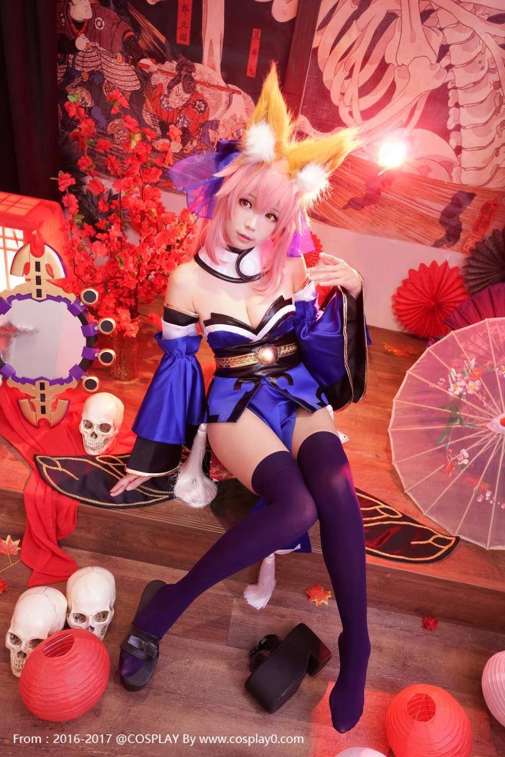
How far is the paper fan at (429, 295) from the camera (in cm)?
282.9
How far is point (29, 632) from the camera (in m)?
1.128
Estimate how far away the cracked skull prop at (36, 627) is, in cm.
118.4
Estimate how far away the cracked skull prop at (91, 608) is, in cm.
125.7
